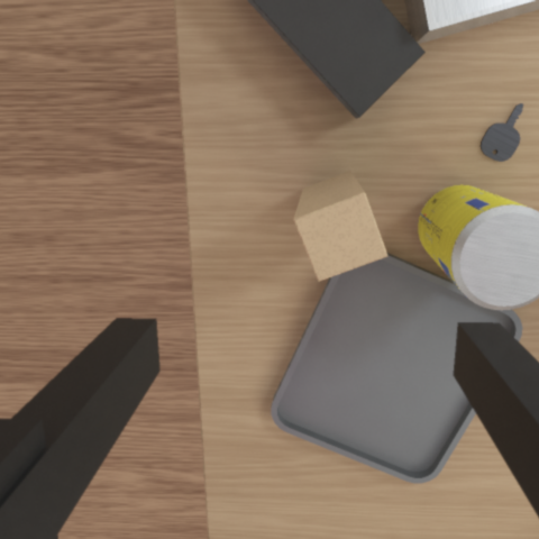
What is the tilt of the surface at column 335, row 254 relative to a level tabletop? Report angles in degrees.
0°
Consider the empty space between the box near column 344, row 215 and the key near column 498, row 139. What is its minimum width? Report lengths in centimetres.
10.2 centimeters
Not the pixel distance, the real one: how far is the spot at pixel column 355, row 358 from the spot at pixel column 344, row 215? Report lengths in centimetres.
21.5 centimeters
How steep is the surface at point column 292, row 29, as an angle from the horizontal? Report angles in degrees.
0°
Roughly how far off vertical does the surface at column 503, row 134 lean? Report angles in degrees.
90°
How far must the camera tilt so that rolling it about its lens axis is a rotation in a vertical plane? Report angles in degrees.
74°
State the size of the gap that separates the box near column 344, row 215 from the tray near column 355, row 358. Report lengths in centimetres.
2.3 centimeters
